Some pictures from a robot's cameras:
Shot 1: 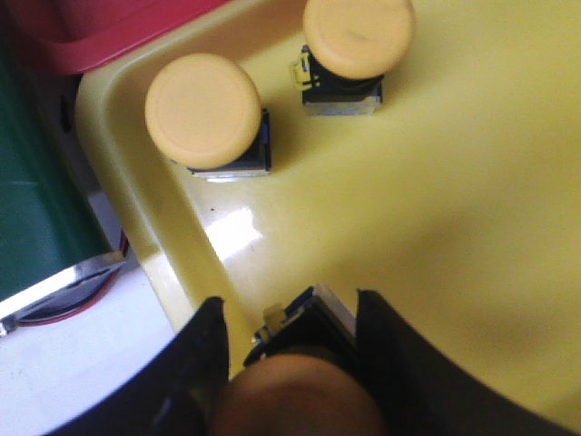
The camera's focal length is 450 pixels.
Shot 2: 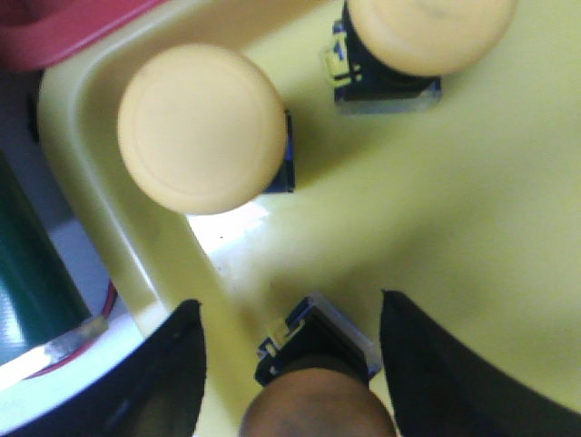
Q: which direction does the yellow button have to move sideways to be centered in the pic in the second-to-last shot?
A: right
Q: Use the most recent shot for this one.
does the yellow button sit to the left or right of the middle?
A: left
